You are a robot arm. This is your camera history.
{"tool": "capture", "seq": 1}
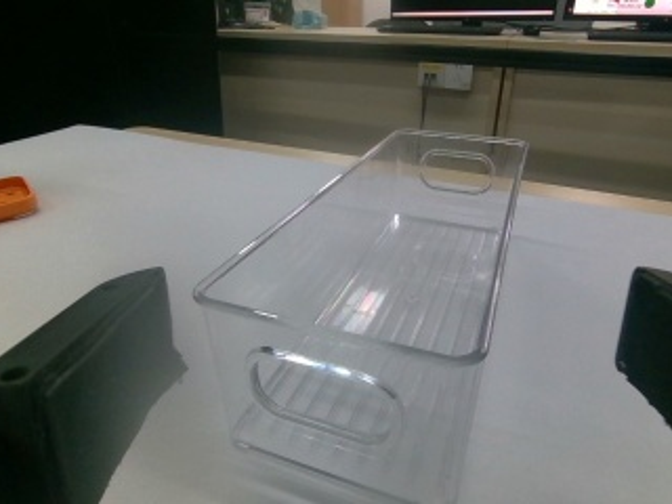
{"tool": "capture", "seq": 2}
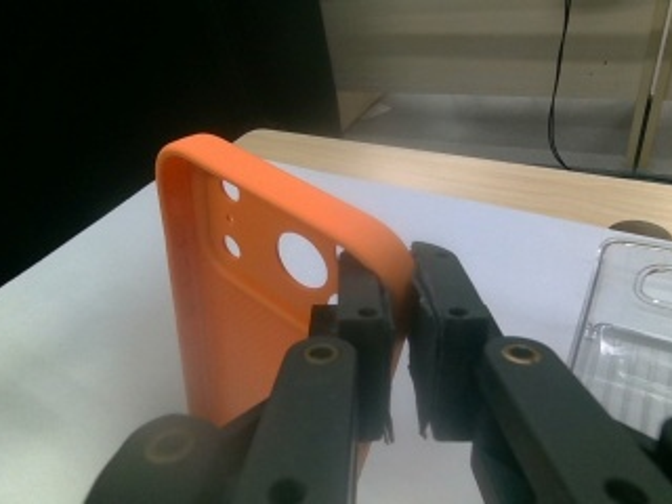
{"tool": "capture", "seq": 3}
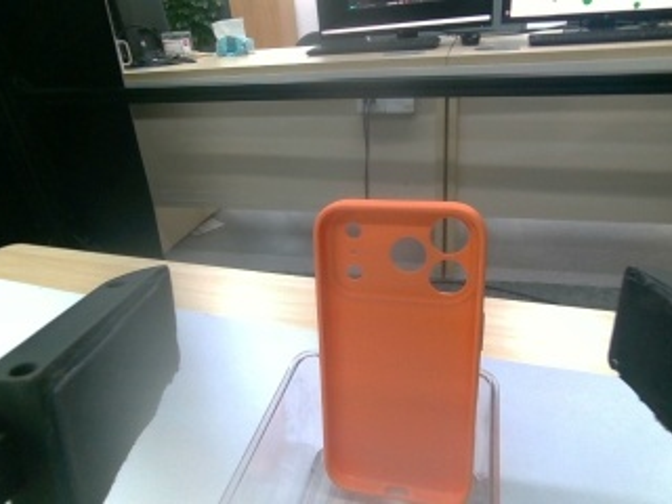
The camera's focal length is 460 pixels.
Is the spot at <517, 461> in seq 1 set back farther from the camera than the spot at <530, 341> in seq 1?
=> No.
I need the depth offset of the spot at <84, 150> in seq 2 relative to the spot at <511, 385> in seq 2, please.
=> ~94.8 cm.
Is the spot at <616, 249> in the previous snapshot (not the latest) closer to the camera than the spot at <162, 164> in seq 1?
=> Yes.
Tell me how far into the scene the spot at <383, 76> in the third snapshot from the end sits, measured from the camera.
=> ~152.4 cm.
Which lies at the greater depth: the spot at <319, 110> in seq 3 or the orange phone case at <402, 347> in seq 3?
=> The spot at <319, 110> in seq 3.
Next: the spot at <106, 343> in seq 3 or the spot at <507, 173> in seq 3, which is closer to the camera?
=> The spot at <106, 343> in seq 3.
